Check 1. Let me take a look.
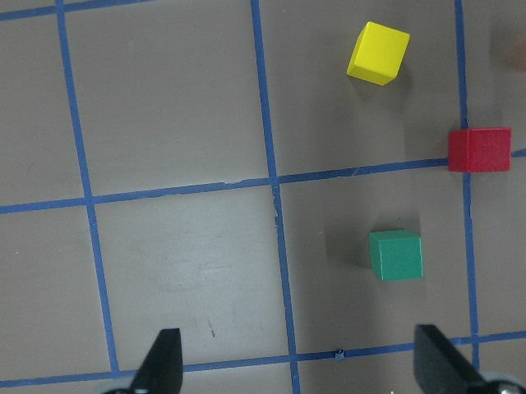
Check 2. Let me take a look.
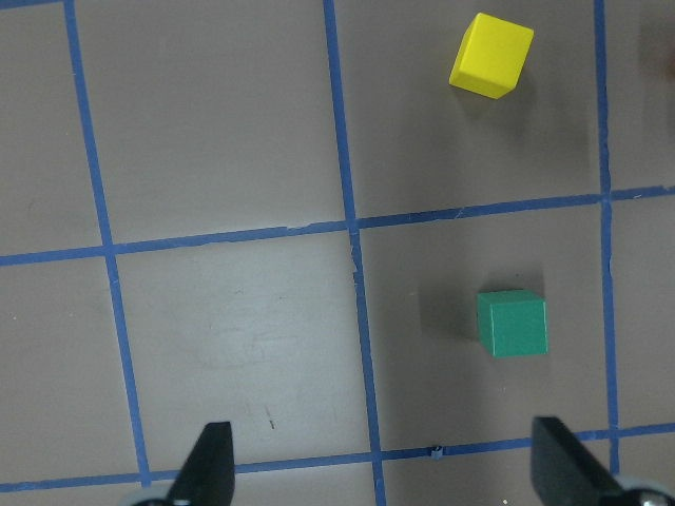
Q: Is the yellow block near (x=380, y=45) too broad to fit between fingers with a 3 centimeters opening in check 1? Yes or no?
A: yes
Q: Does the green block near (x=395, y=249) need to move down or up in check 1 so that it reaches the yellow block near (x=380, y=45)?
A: up
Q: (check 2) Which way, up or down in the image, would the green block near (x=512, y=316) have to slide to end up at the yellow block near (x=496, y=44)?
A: up
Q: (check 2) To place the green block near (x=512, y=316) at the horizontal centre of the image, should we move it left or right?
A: left
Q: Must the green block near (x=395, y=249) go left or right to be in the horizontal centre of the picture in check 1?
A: left
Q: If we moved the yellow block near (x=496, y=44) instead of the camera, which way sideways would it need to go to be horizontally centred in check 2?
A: left
